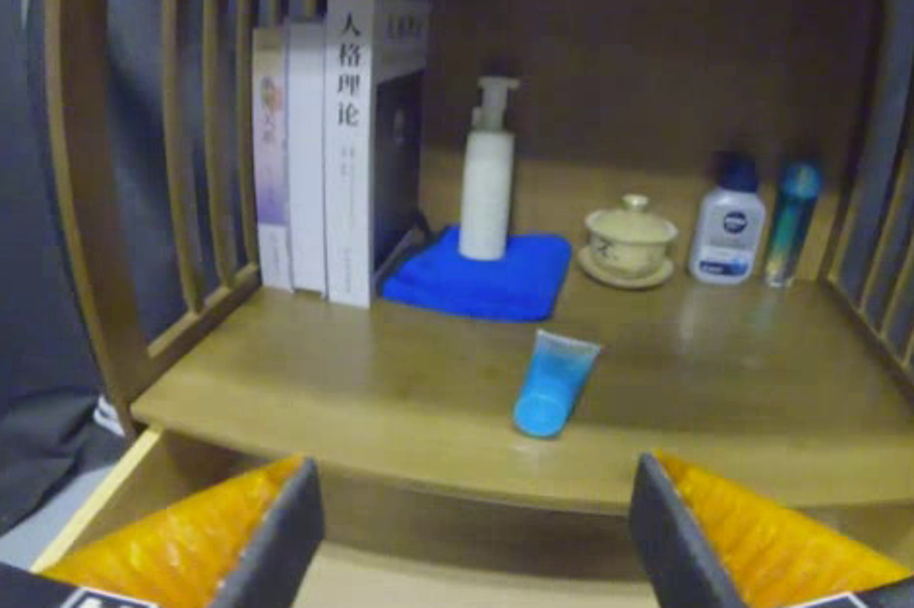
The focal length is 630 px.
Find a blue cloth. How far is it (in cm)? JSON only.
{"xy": [498, 289], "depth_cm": 50.0}
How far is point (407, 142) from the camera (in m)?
0.543
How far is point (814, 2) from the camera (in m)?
0.475
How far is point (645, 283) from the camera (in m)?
0.535
